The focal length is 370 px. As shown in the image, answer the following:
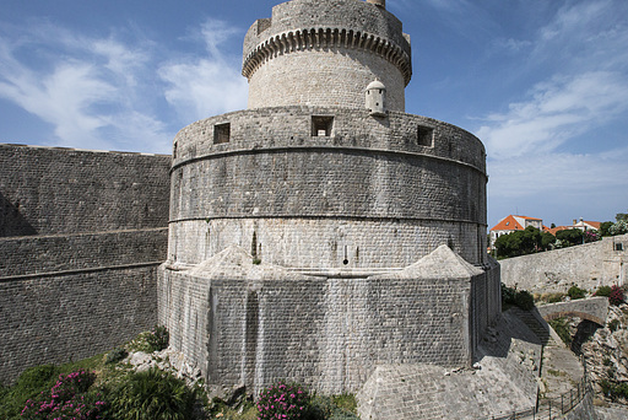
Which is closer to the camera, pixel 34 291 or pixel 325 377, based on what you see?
pixel 325 377

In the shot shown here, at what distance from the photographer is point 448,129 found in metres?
13.5

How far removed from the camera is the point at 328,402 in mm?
10704

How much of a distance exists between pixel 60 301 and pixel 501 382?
15660 mm

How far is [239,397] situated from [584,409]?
11668 mm

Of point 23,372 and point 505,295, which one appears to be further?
point 505,295

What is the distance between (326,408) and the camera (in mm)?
10480

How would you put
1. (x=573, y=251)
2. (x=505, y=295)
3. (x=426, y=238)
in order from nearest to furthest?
1. (x=426, y=238)
2. (x=505, y=295)
3. (x=573, y=251)

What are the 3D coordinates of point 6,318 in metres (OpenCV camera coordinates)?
(-10.49, 3.73, 13.50)

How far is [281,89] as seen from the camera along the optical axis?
639 inches

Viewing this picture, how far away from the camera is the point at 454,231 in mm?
13402

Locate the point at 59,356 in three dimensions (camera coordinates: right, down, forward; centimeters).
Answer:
(-910, 527, 1398)

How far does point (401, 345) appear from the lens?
445 inches

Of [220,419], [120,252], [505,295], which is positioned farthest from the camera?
[505,295]

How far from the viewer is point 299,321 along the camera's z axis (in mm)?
11282

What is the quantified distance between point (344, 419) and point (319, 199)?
253 inches

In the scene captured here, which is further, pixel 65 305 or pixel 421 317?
pixel 65 305

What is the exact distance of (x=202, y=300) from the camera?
1154 cm

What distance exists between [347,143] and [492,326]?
377 inches

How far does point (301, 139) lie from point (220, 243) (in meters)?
4.55

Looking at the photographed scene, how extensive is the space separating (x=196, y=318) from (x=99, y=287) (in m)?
5.41

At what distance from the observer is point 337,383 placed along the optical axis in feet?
36.6

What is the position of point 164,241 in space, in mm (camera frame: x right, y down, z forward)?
(-6466, 1368, 16691)
